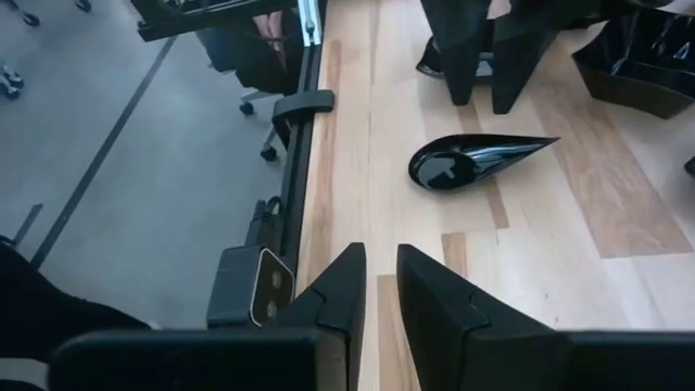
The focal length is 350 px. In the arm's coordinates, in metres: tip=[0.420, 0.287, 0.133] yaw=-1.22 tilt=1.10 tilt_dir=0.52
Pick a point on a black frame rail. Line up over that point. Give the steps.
Black frame rail: pixel (294, 179)
Where the gripper would land: (431, 363)
Offset right in the picture ≈ -0.092 m
Offset up in the picture ≈ 0.152 m
Picture right, in the arm's axes = (cos(yaw), sin(yaw)) = (cos(-1.22), sin(-1.22)) = (0.344, -0.939)
Picture up, in the arm's axes = (-sin(yaw), cos(yaw)) = (0.939, 0.344)
Move = offset right · picture right + offset up · picture up = -0.092 · (0.344, -0.939) + 0.152 · (0.939, 0.344) = (0.111, 0.139) m
New position = tip + move = (0.420, 0.287) + (0.111, 0.139) = (0.531, 0.426) m
Length of the move = √(0.111² + 0.139²) = 0.178 m
Already lined up (within 0.02 m)? 0.178 ≥ 0.02, so no
